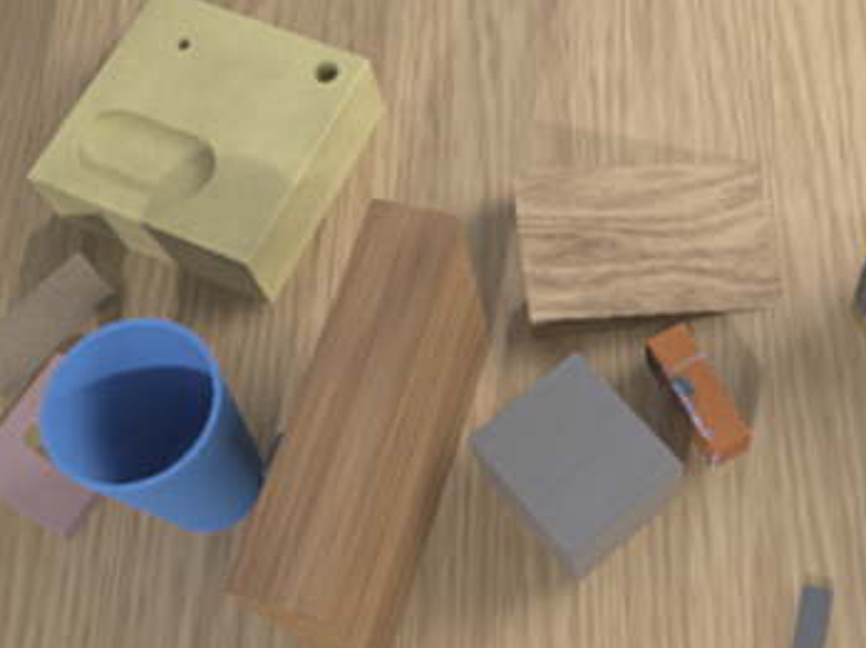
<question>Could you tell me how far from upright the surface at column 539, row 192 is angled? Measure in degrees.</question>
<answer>78°</answer>
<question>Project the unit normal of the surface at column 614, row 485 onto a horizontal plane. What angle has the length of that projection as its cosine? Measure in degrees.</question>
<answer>90°</answer>
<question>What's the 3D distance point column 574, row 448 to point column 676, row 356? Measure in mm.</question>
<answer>77 millimeters</answer>
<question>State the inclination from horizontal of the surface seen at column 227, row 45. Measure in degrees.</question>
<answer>0°</answer>
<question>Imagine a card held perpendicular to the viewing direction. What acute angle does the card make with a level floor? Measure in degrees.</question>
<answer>25°</answer>
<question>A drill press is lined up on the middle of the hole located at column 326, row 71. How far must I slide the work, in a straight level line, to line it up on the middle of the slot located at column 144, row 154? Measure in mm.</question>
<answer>104 millimeters</answer>
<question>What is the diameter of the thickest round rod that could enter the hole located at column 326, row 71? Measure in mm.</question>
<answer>14 millimeters</answer>
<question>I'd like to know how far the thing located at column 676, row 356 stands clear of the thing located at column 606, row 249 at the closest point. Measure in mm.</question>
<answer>12 millimeters</answer>
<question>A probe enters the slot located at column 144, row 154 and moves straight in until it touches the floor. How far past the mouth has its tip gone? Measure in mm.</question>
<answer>6 millimeters</answer>
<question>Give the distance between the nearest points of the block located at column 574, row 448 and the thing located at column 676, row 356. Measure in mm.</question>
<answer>20 millimeters</answer>
